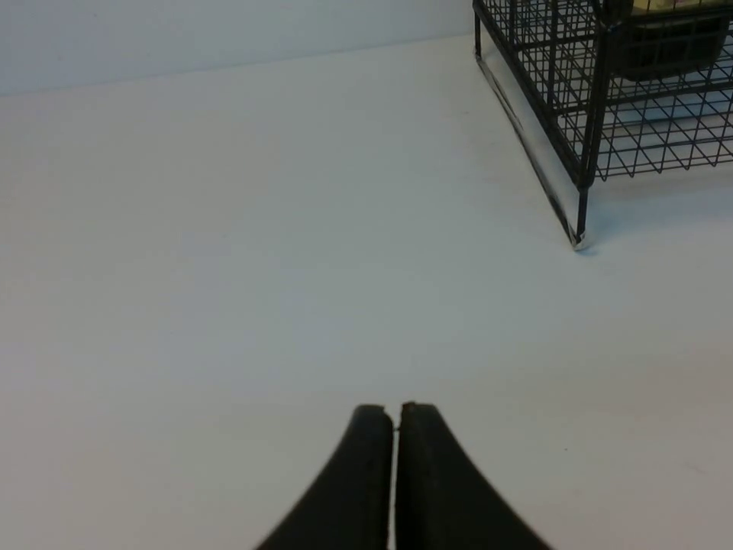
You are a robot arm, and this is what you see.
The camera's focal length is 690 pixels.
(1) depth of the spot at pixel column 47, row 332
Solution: about 35.1 cm
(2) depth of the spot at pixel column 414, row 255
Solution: about 37.1 cm
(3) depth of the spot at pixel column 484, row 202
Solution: about 40.0 cm
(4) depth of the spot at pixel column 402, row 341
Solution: about 32.5 cm
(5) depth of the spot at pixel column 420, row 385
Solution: about 30.3 cm
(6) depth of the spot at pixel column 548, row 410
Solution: about 28.7 cm
